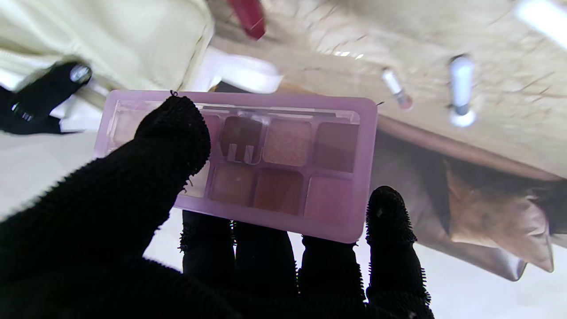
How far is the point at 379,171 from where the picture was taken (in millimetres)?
497

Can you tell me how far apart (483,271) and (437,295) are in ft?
0.319

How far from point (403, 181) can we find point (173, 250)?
0.511 meters

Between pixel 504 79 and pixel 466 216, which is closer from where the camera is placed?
pixel 504 79

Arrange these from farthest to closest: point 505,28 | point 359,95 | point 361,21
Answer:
point 359,95
point 361,21
point 505,28

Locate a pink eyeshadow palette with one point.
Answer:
(284,164)

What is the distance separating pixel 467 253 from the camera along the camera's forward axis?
463 mm

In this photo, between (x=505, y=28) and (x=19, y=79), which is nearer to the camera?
(x=505, y=28)

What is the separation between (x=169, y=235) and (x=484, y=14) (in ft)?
1.950

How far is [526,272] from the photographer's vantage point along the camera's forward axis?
446mm

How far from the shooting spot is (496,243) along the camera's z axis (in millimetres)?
457

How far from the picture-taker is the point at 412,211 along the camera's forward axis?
48.2 centimetres

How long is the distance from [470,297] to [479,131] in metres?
0.324

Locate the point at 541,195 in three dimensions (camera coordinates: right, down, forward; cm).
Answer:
(50.4, 5.2, 45.1)

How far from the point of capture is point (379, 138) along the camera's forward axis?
0.505 m

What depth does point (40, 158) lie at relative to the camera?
62.4cm

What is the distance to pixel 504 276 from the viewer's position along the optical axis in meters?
0.451

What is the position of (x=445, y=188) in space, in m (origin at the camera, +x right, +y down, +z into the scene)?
(0.334, 0.042, 0.477)
